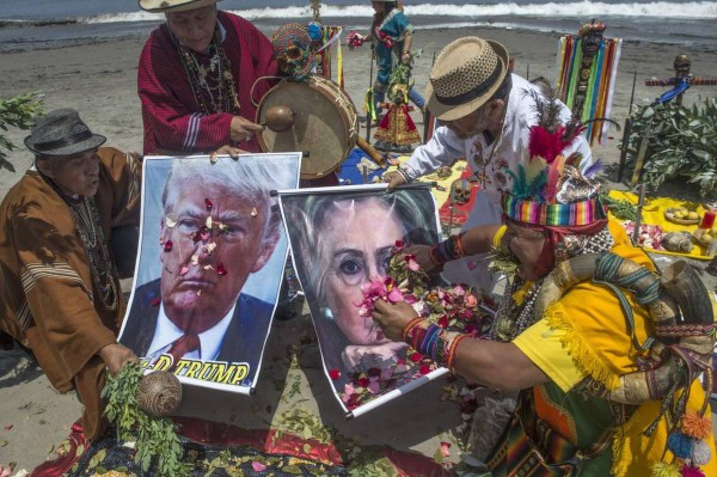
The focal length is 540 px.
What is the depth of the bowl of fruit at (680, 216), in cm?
564.8
